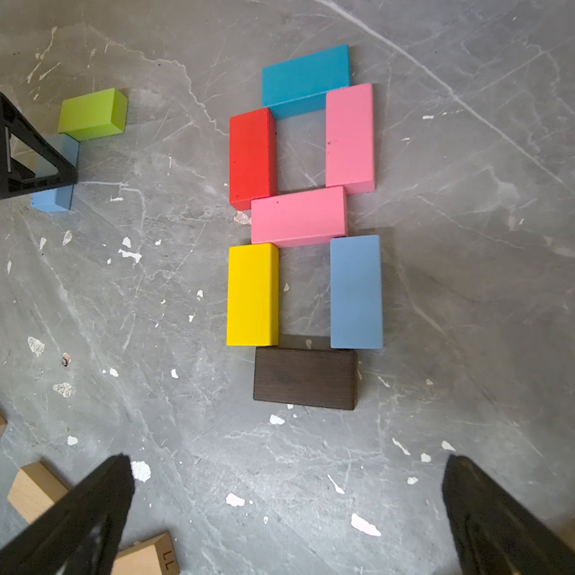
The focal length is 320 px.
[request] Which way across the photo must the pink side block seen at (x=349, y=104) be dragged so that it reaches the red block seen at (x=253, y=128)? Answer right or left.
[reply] Left
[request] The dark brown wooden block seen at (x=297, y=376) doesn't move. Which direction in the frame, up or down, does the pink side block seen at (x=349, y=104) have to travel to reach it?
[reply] Down
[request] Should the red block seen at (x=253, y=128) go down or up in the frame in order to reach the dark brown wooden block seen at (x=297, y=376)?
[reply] Down
